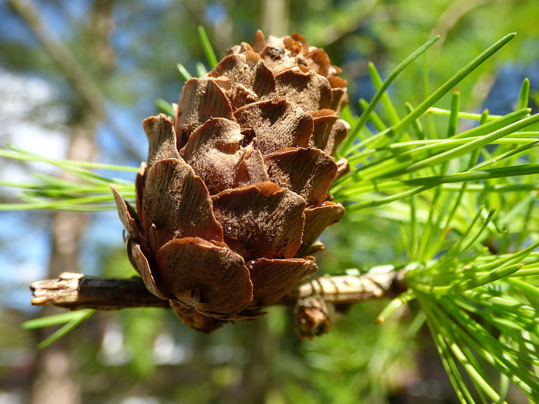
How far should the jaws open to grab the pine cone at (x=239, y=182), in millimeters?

20 millimeters

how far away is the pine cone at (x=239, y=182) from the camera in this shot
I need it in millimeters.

40 millimeters

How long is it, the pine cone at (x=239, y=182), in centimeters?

3.0 centimeters

